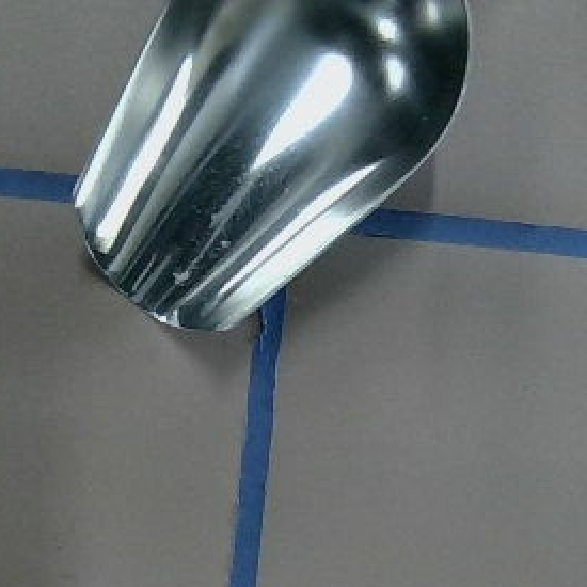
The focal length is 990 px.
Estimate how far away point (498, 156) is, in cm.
35.7
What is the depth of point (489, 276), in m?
0.359
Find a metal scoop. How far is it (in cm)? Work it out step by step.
Location: (276, 124)
Endpoints: (144, 49), (403, 185)
Size in the image = √((403 − 144)² + (185 − 49)²) = 293 px
Actual size ≈ 9.7 cm
Distance = focal length × actual size / size in the image = 990 × 9.7 / 293 = 32.8 cm
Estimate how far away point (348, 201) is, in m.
0.332
